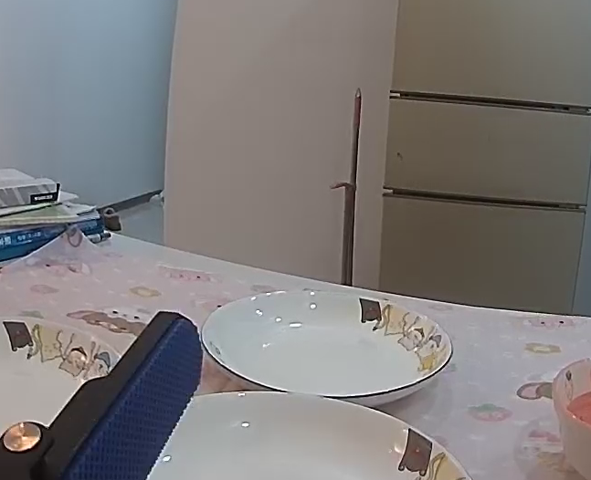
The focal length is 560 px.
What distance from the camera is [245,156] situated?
2036 millimetres

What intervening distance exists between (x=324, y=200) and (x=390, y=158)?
58.0 cm

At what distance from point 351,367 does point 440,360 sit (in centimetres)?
7.7

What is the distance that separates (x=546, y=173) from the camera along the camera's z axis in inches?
50.64

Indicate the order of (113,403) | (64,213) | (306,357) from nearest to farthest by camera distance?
(113,403)
(306,357)
(64,213)

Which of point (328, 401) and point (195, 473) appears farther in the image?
point (328, 401)

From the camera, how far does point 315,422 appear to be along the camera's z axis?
1.119 ft

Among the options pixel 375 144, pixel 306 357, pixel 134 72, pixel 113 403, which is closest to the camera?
pixel 113 403

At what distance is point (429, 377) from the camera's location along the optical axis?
0.399 metres

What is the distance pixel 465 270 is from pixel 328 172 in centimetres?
70.5

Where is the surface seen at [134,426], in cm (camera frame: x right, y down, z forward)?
(-2.9, 3.3, 9.2)

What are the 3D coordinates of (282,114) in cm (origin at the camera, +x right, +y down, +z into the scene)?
(-5.1, -44.0, 196.0)

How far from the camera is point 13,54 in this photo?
264.1 centimetres

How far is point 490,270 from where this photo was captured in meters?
1.377

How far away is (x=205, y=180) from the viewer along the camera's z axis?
6.930 ft

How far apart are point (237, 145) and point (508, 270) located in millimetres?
1098

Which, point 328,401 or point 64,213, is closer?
point 328,401

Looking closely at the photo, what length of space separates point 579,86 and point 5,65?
107.15 inches

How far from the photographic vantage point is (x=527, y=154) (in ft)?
4.231

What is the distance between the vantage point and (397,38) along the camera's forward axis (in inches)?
52.08

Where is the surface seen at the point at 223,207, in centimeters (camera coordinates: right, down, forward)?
(-27.3, -11.6, 210.7)

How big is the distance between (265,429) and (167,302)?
277mm

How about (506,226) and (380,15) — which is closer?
(506,226)
